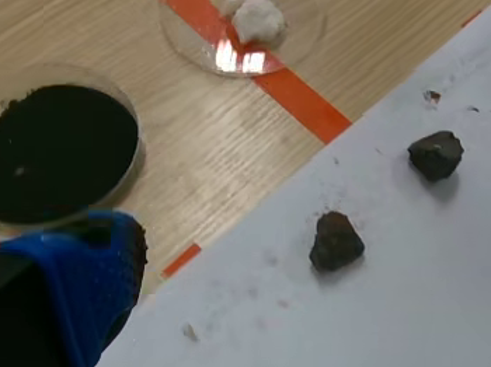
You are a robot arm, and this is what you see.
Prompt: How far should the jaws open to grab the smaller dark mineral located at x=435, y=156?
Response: approx. 0.024 metres

